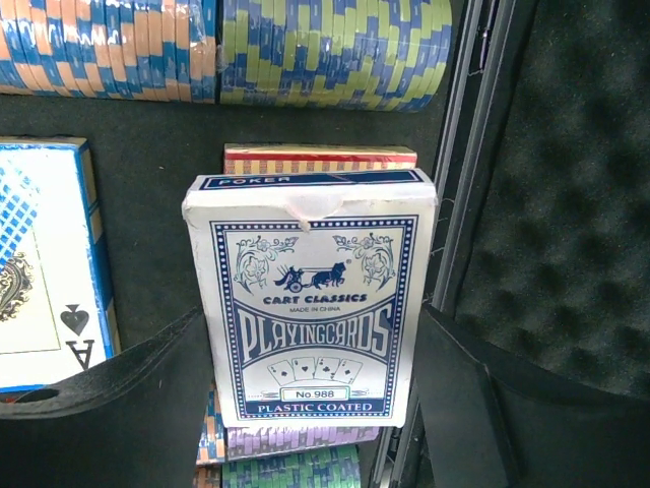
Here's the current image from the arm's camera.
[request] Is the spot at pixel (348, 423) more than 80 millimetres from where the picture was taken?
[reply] Yes.
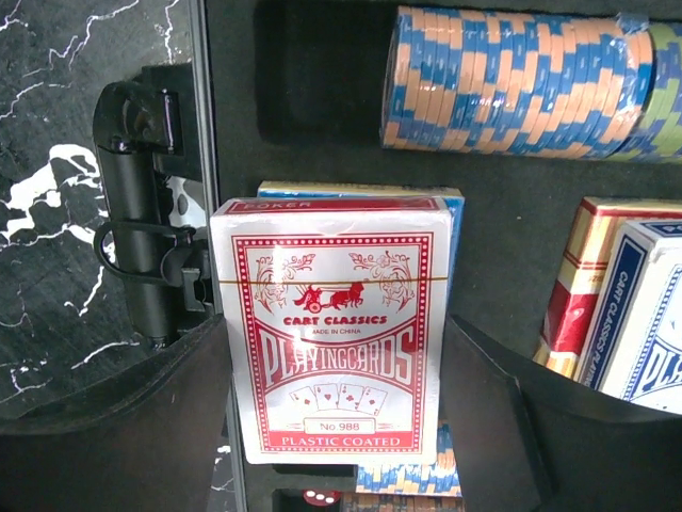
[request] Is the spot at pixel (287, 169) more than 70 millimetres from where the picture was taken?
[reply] Yes.
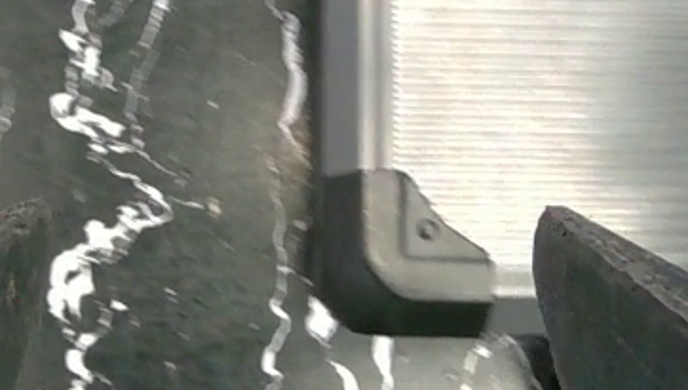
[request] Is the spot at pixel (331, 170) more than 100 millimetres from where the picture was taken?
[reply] Yes.
